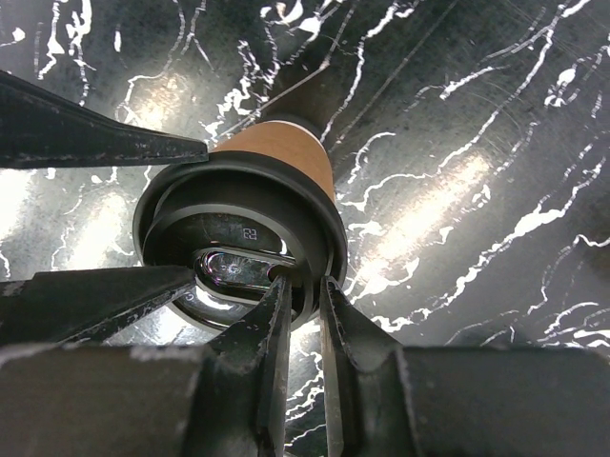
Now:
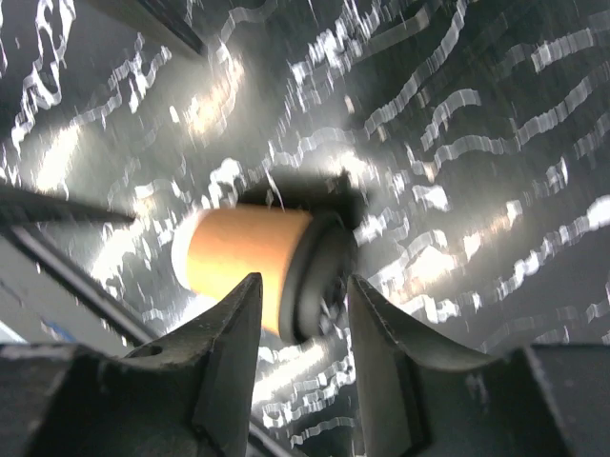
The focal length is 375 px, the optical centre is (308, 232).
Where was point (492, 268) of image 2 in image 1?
[436, 285]
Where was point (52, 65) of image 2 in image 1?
out of view
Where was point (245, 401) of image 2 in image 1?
on the gripper
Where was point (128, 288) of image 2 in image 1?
hidden
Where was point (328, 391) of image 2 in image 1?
[307, 404]
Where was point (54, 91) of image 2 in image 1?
out of view
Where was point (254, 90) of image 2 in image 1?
hidden
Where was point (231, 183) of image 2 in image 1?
hidden
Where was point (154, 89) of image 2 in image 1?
hidden
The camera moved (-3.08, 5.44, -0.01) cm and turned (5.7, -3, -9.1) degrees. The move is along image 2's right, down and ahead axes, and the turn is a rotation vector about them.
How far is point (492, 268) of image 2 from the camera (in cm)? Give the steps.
Match in image 1: (436, 285)
Lens distortion: small
Without the rotation = (436, 285) rotated by (-5.7, 3, 9.1) degrees = (448, 347)
Disparity in y = 347 - 268 = 79 px
Pixels from centre = 347 - 232 = 115 px
Depth = (focal length * move down - pixels from centre * move ahead) / disparity = (375 * 5.44 - 115 * (-0.01)) / 79 = (2040 - (-1.15)) / 79 = 2041.15 / 79 = 25.8 cm
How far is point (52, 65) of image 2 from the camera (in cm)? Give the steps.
Match in image 1: out of view, so can't triangulate
Estimated depth ≈ 27.6 cm
